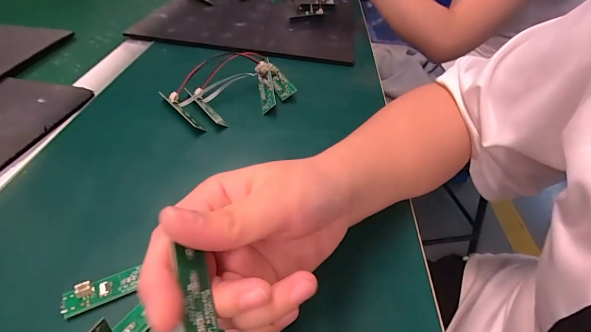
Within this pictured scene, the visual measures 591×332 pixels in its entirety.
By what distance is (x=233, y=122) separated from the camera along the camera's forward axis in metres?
0.354

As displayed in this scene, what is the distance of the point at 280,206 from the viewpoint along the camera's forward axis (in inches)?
5.70

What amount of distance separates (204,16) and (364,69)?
320 millimetres

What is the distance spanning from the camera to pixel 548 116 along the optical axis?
8.59 inches

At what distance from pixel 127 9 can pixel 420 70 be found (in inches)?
36.26

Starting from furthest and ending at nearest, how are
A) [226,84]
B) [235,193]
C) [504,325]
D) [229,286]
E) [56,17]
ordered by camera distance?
1. [56,17]
2. [226,84]
3. [504,325]
4. [235,193]
5. [229,286]

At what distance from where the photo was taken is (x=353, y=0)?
667 mm

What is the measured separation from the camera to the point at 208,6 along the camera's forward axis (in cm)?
62.2

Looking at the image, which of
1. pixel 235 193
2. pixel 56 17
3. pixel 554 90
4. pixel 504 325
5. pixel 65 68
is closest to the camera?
pixel 235 193

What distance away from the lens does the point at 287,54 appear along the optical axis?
1.590 feet

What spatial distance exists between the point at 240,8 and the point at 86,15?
724mm

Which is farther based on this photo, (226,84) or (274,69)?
(274,69)

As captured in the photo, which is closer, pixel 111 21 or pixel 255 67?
pixel 255 67

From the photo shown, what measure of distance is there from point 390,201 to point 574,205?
0.107 m

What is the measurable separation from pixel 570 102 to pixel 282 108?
10.23 inches

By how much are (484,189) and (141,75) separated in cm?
43.3

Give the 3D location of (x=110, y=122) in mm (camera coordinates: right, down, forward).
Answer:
(-205, -48, 355)

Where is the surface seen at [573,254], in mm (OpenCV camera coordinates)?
(154, 49, 177)

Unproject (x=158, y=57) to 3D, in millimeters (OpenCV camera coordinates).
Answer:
(-199, -158, 465)

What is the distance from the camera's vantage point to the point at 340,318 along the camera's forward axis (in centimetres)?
21.1

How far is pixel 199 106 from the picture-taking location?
36.0 centimetres

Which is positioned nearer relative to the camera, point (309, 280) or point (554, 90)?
point (309, 280)

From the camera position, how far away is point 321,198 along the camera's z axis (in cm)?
16.0
